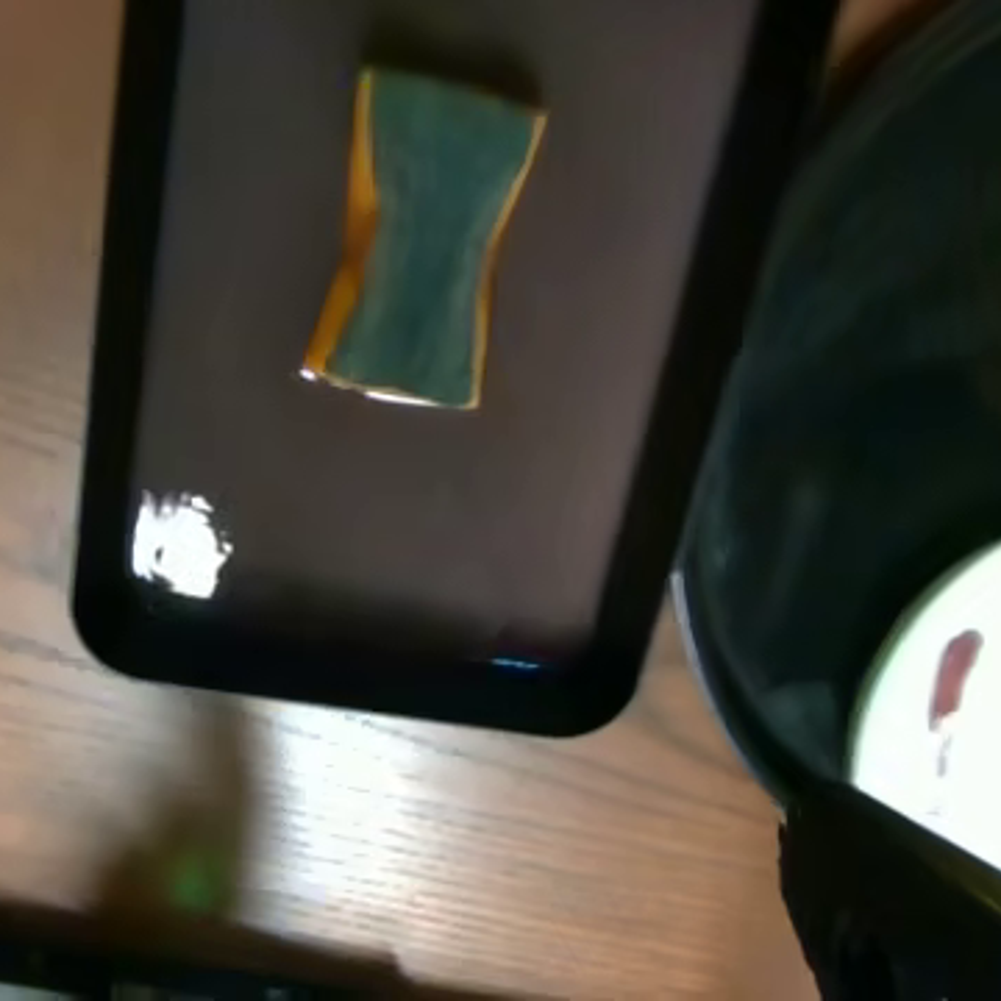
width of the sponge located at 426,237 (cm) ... 4.6
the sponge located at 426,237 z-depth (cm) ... 26.1
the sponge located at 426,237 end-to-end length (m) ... 0.091
